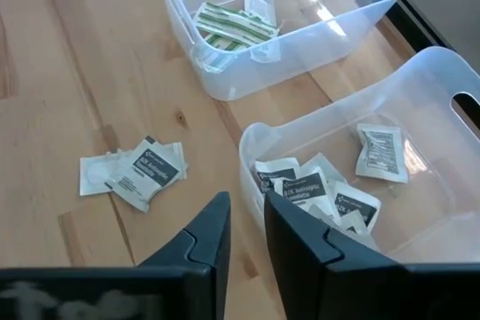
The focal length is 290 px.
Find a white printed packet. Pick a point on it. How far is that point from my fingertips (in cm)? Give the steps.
Where the fingertips would meet: pixel (254, 207), depth ≈ 10.9 cm
White printed packet: pixel (353, 200), depth ≈ 23.9 cm
Forward = object depth - fingertip depth = 23.9 - 10.9 = 13.0 cm
Right of the fingertips ≈ 9.5 cm
Down from the fingertips ≈ 1.6 cm
Distance = sqrt(forward^2 + right^2 + down^2) = sqrt(13.0^2 + 9.5^2 + 1.6^2) = 16.2 cm
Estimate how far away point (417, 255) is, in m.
0.244
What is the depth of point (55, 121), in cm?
26.5
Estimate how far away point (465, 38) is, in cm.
34.8
